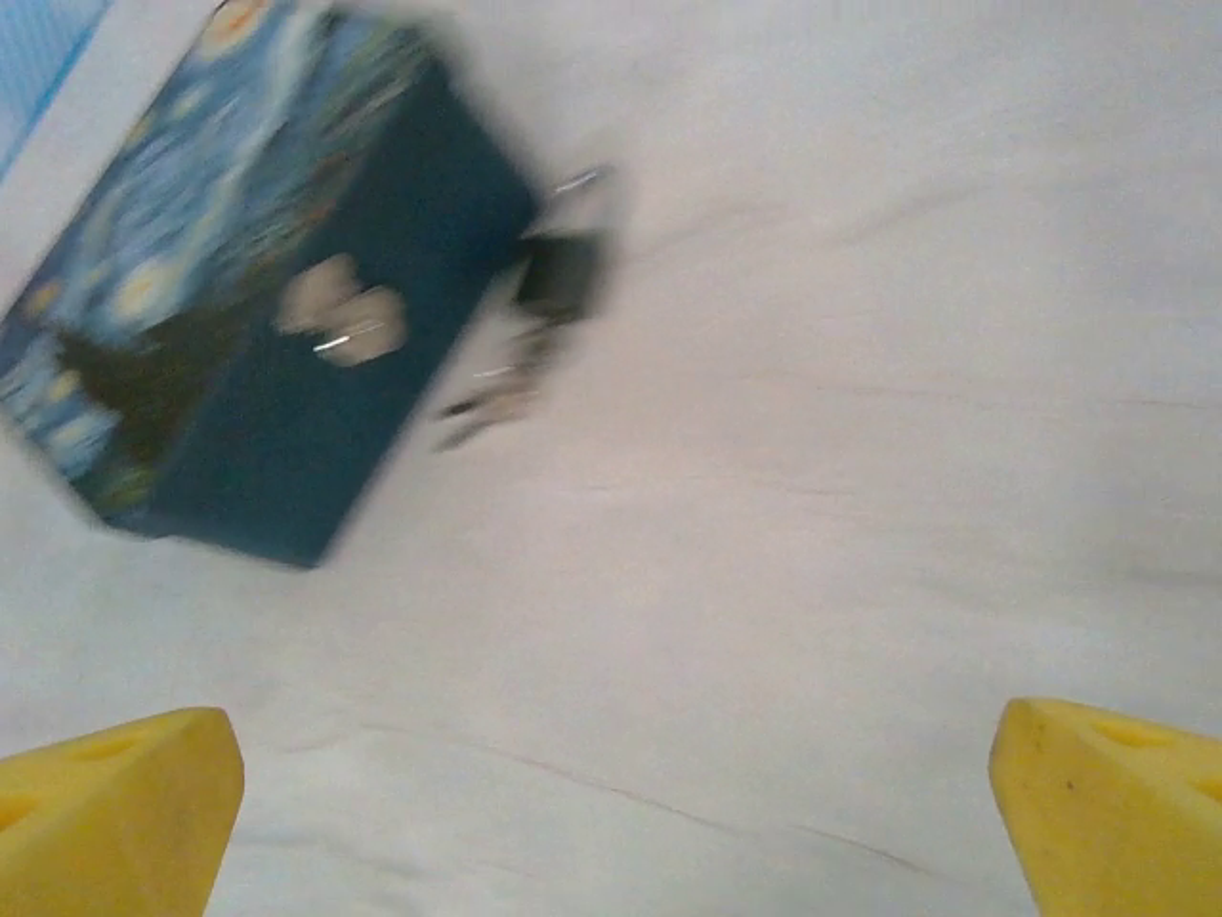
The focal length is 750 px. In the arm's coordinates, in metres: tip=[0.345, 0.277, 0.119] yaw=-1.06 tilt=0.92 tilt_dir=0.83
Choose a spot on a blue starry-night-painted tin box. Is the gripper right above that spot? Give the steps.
Blue starry-night-painted tin box: at (222, 344)
Spot straight below the gripper: (781, 758)
Gap right in the picture ≈ -0.127 m
Gap up in the picture ≈ 0.107 m
Picture right, in the arm's axes = (cos(yaw), sin(yaw)) = (cos(-1.06), sin(-1.06)) = (0.489, -0.872)
Picture up, in the arm's axes = (-sin(yaw), cos(yaw)) = (0.872, 0.489)
Move = gap right * picture right + gap up * picture up = -0.127 * (0.489, -0.872) + 0.107 * (0.872, 0.489) = (0.031, 0.163) m
New position = tip + move = (0.345, 0.277) + (0.031, 0.163) = (0.376, 0.440) m
Length of the move = sqrt(0.031^2 + 0.163^2) = 0.166 m
Lined up (within 0.02 m)? 0.166 >= 0.02, so no
